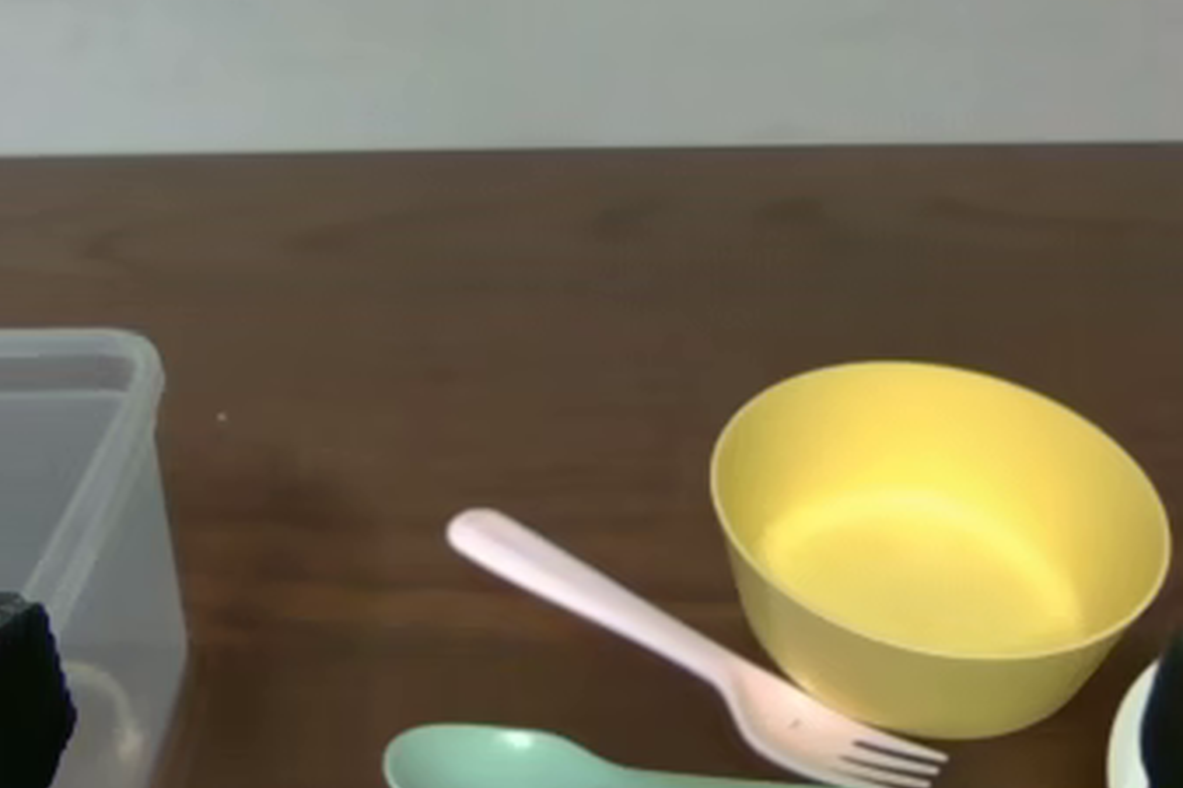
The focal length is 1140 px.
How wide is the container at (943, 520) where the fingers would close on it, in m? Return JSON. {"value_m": 0.12}
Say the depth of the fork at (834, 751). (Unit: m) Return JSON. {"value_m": 0.28}
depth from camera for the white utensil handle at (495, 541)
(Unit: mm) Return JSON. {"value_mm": 351}
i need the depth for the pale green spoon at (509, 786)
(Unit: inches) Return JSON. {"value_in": 11}
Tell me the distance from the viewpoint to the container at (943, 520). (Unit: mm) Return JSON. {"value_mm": 358}
